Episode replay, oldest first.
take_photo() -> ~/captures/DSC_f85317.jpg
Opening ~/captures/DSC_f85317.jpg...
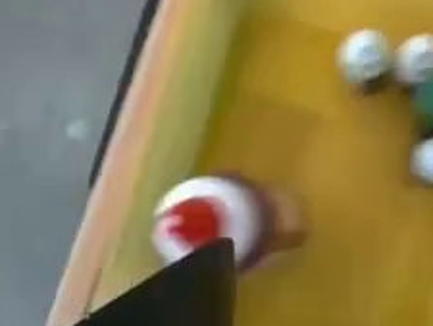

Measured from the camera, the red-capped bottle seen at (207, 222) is 18.0 centimeters away.
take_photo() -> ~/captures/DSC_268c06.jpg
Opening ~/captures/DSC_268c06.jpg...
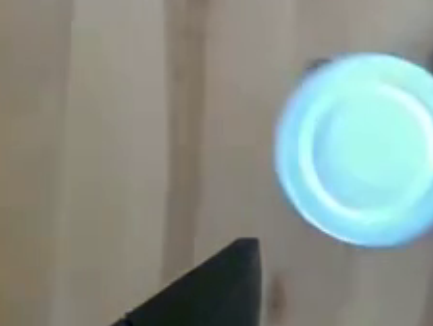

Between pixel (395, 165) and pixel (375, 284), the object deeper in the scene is pixel (375, 284).
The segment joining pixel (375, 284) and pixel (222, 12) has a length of 12.6 centimeters.
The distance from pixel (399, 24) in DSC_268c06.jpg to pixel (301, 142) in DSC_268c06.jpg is 12.2 centimeters.
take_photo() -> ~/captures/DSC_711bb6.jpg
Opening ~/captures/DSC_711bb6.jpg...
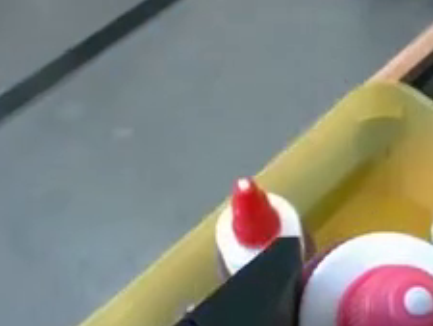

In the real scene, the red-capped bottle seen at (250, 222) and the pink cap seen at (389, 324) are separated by 10.9 centimeters, point to point.
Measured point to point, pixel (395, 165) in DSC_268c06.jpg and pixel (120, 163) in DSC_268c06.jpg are 14.7 centimeters apart.
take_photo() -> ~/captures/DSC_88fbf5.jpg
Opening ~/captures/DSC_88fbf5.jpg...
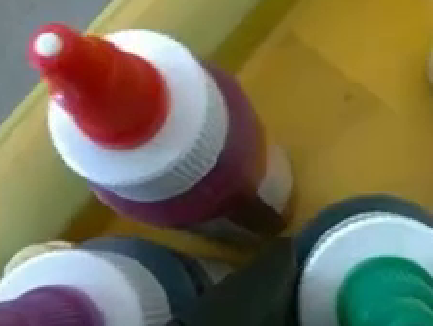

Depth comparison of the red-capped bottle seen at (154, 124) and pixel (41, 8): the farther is pixel (41, 8).
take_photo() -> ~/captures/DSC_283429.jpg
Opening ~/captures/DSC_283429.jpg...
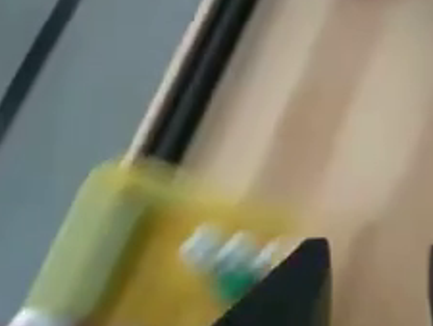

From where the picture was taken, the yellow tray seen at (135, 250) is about 38.6 centimeters away.
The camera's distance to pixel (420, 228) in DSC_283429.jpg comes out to 32.8 centimeters.
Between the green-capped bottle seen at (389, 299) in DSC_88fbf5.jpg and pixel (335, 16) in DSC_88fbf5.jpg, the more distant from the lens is pixel (335, 16) in DSC_88fbf5.jpg.
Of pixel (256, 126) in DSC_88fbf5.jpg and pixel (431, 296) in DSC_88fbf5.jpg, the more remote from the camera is pixel (256, 126) in DSC_88fbf5.jpg.
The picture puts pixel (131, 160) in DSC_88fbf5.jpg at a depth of 10.4 centimeters.
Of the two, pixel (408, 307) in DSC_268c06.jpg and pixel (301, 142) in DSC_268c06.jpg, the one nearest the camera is pixel (301, 142) in DSC_268c06.jpg.
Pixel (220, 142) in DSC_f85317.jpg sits 28.7 centimeters from the camera.
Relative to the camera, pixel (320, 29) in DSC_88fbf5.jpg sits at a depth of 20.2 centimeters.
